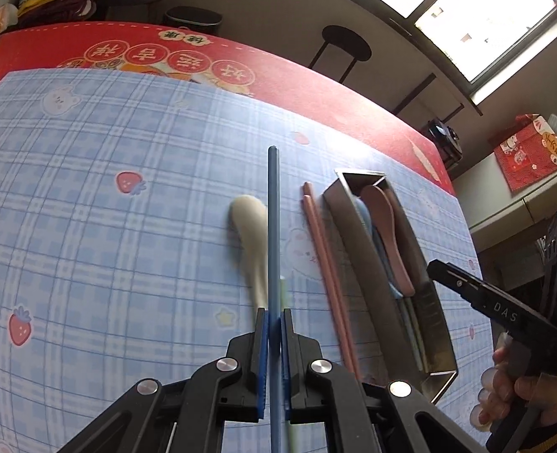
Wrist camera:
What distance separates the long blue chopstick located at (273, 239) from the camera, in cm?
About 13.9 cm.
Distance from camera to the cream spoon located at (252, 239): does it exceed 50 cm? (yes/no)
No.
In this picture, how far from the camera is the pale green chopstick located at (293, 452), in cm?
Maybe 15.2 cm.
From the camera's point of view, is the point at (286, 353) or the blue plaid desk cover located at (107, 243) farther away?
That would be the blue plaid desk cover located at (107, 243).
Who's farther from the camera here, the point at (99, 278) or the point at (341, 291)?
That's the point at (341, 291).
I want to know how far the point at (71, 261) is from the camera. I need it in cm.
15.1 cm, roughly.
